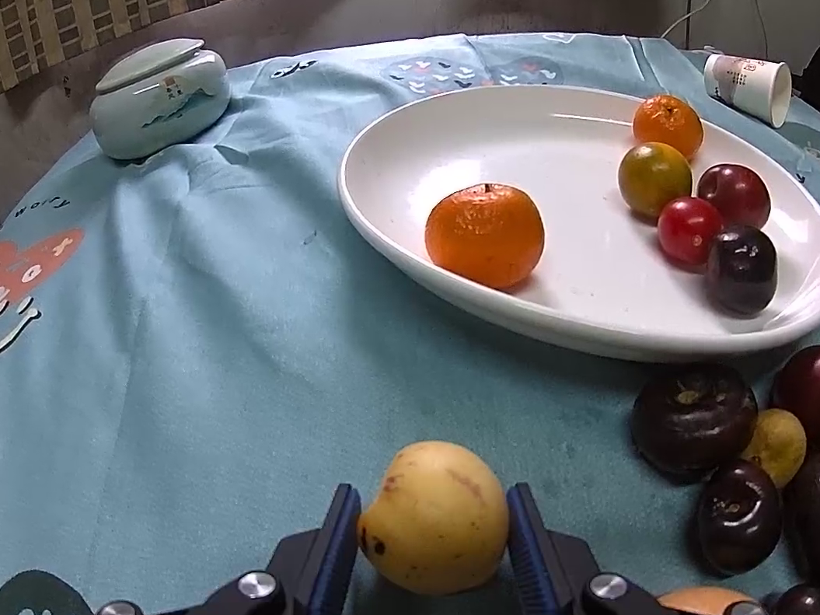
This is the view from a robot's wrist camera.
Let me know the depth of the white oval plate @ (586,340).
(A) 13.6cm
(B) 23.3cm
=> A
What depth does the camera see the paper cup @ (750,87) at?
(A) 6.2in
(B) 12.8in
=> B
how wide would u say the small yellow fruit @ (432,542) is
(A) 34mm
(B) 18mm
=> A
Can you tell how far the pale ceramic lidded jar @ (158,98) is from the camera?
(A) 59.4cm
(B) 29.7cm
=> B
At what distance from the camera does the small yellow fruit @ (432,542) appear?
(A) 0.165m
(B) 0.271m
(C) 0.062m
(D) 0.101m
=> D
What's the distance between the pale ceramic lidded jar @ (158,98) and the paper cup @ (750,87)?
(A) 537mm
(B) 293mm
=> A
